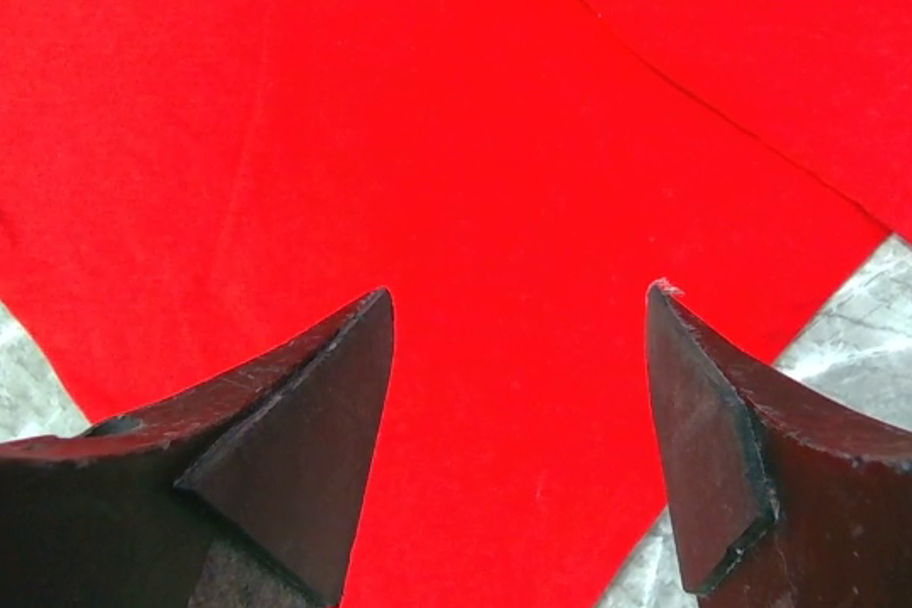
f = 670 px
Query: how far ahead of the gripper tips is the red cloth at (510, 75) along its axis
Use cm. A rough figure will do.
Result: Approx. 14 cm.
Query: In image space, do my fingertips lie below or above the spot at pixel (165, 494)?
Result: Above.
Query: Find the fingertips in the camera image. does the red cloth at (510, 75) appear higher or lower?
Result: Higher.
